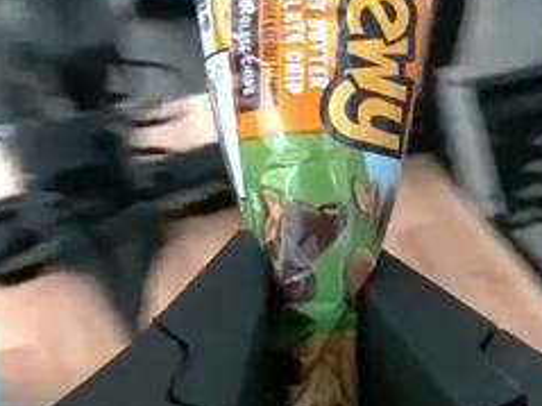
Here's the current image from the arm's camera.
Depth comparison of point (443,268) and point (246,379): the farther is point (443,268).
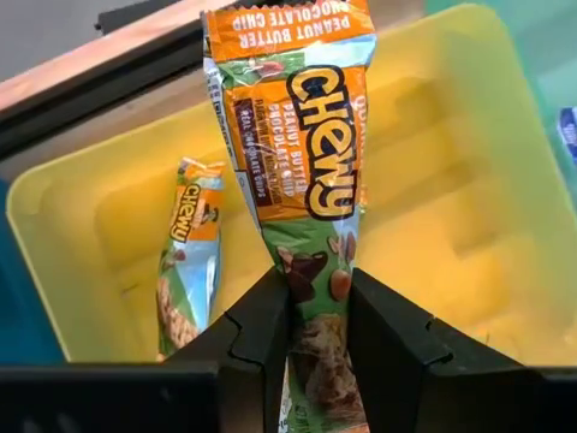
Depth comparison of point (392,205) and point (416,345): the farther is point (392,205).
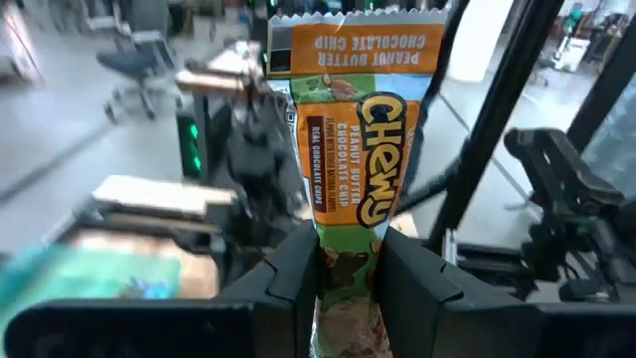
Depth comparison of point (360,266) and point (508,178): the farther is point (508,178).
